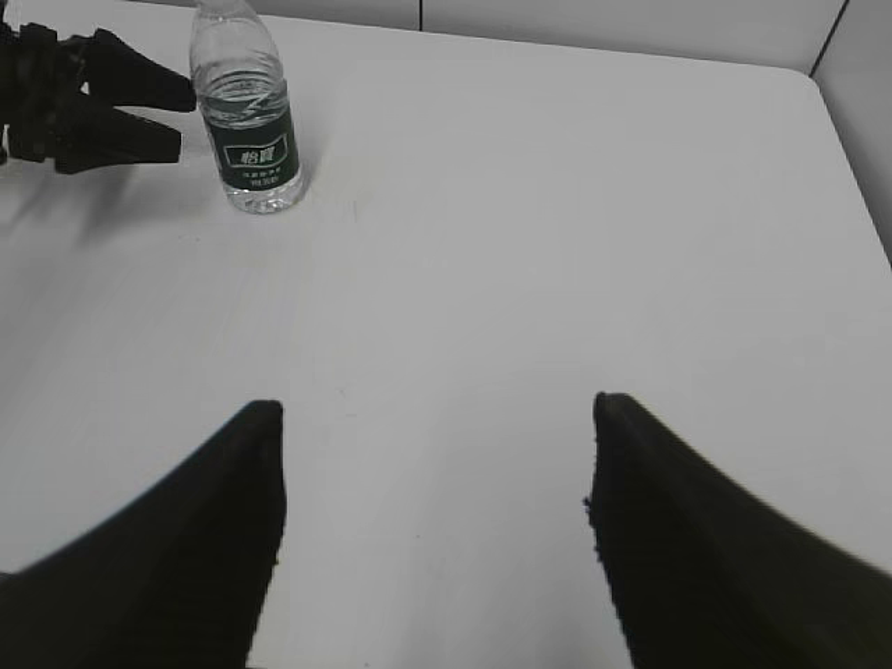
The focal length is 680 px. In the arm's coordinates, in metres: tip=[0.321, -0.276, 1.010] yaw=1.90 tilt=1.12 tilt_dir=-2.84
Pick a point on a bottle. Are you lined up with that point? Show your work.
Bottle: pixel (240, 84)
Going straight down, the gripper lands: below the picture
Gap right in the picture ≈ -0.111 m
Gap up in the picture ≈ 0.320 m
Picture right, in the arm's axes = (cos(yaw), sin(yaw)) = (cos(1.90), sin(1.90)) = (-0.323, 0.946)
Picture up, in the arm's axes = (-sin(yaw), cos(yaw)) = (-0.946, -0.323)
Move = gap right × picture right + gap up × picture up = -0.111 × (-0.323, 0.946) + 0.320 × (-0.946, -0.323) = (-0.267, -0.208) m
Target = tip + move = (0.321, -0.276) + (-0.267, -0.208) = (0.054, -0.484) m
Length of the move = √((-0.267)² + (-0.208)²) = 0.338 m
Lined up (within 0.02 m)? 0.338 ≥ 0.02, so no
